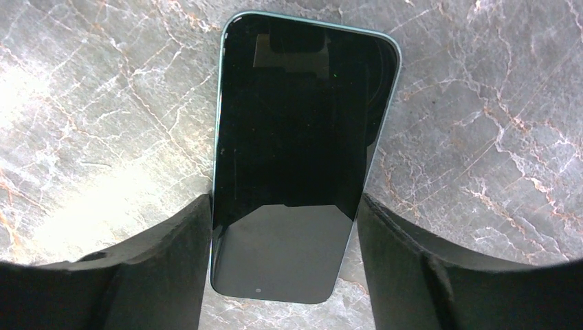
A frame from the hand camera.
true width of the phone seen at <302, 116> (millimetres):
74
